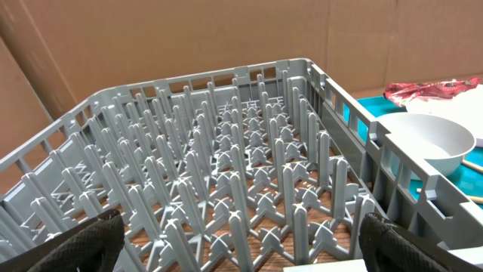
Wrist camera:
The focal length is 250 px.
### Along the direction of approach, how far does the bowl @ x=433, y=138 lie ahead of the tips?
Around 24.9 centimetres to go.

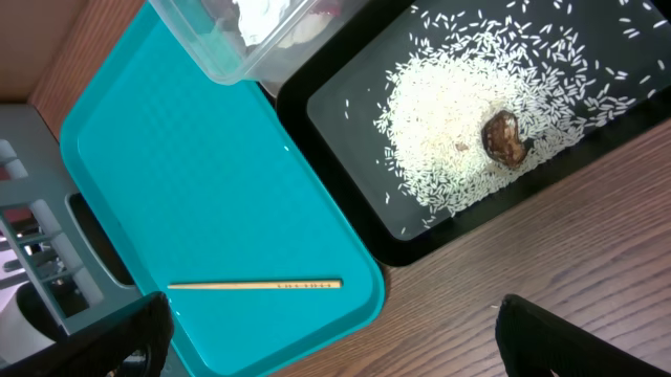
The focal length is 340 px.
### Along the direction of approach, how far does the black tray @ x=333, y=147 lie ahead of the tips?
Around 24.0 centimetres to go.

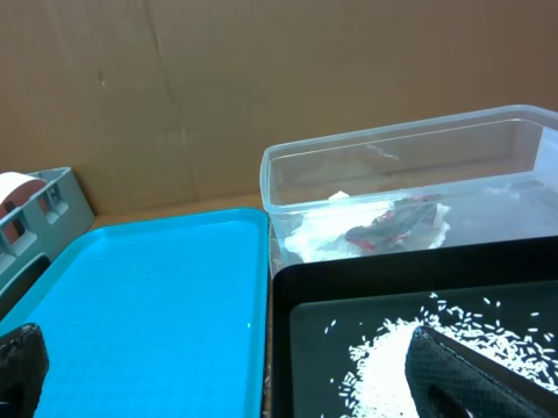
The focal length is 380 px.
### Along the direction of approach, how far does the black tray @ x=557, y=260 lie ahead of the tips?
Around 20.1 centimetres to go.

